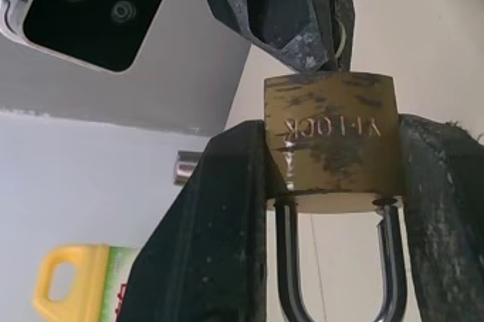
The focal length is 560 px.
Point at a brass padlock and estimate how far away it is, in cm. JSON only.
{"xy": [332, 139], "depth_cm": 9.2}
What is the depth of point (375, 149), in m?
0.092
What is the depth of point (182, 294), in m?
0.061
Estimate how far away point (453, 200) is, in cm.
7.0
